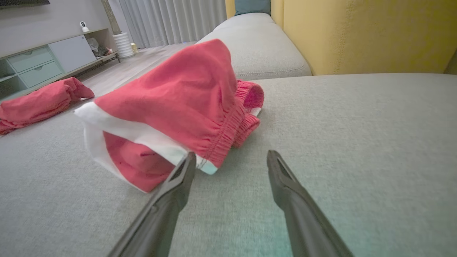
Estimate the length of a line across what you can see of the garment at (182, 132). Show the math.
True span ~ 9.9 cm
Endpoints: (148, 71), (205, 172)
Apparent span = sqrt((205 - 148)**2 + (172 - 71)**2) = 116 px
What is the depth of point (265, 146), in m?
0.197
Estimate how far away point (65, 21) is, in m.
2.189
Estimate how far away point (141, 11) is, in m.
3.217
